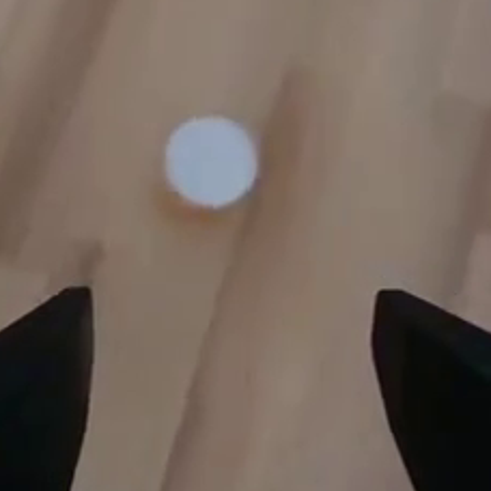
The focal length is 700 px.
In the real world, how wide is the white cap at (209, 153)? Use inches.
About 1.7 inches across.
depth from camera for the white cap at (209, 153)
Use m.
Roughly 0.338 meters.
